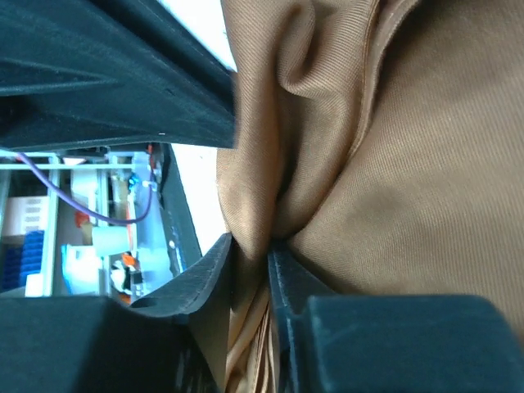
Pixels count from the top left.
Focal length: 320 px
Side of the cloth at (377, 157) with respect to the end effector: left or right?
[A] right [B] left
A
